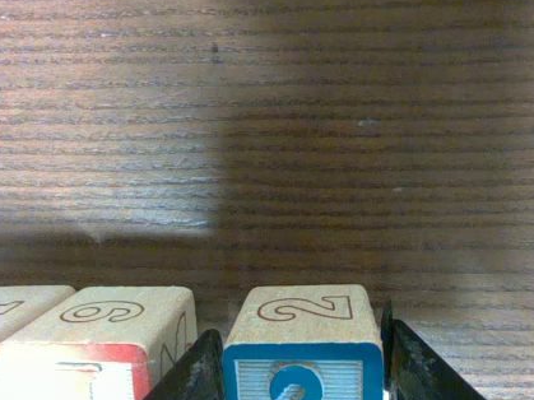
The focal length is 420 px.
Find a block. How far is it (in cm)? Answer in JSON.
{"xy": [303, 372], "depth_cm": 7.6}
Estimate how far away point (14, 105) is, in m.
0.100
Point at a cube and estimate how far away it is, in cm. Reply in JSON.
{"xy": [88, 358], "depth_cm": 7.8}
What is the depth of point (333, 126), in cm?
9.7
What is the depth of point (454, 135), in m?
0.096
